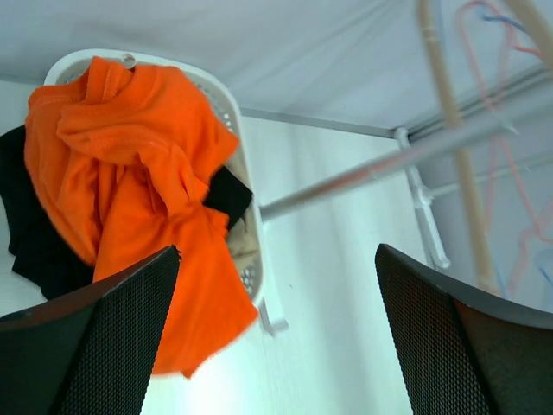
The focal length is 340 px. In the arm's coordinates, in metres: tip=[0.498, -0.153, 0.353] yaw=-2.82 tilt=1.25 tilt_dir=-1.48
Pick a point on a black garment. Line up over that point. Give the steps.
Black garment: pixel (229, 196)
Where the gripper would land: (129, 292)
Offset right in the picture ~ 0.076 m
Offset up in the picture ~ 0.105 m
Picture right, in the arm's axes = (cos(yaw), sin(yaw)) = (cos(-2.82), sin(-2.82)) = (-0.949, -0.316)
Picture up, in the arm's axes = (-sin(yaw), cos(yaw)) = (0.316, -0.949)
Move = offset right * picture right + offset up * picture up = 0.076 * (-0.949, -0.316) + 0.105 * (0.316, -0.949) = (-0.039, -0.124) m
Target = tip + move = (0.498, -0.153) + (-0.039, -0.124) = (0.459, -0.277) m
Distance to move = sqrt((-0.039)**2 + (-0.124)**2) = 0.130 m
Lined up before moving (within 0.02 m)? 0.130 >= 0.02, so no
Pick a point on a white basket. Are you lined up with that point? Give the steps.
White basket: pixel (72, 65)
Where the gripper would land: (129, 292)
Offset right in the picture ~ -0.103 m
Offset up in the picture ~ 0.244 m
Picture right, in the arm's axes = (cos(yaw), sin(yaw)) = (cos(-2.82), sin(-2.82)) = (-0.949, -0.316)
Picture up, in the arm's axes = (-sin(yaw), cos(yaw)) = (0.316, -0.949)
Move = offset right * picture right + offset up * picture up = -0.103 * (-0.949, -0.316) + 0.244 * (0.316, -0.949) = (0.175, -0.199) m
Target = tip + move = (0.498, -0.153) + (0.175, -0.199) = (0.673, -0.352) m
Distance to move = sqrt(0.175**2 + (-0.199)**2) = 0.265 m
Lined up (within 0.02 m)? 0.265 >= 0.02, so no
